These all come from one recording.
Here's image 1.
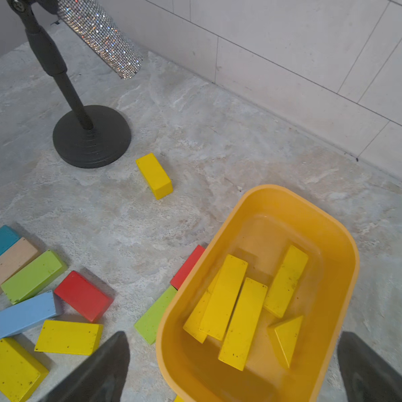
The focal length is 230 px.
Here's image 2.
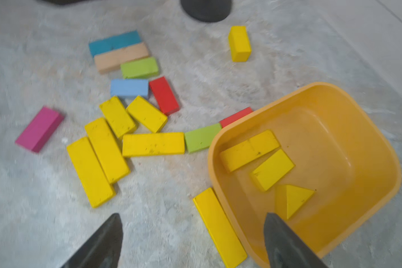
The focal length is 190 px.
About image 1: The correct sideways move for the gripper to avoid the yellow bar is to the left.
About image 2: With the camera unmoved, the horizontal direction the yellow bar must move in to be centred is right.
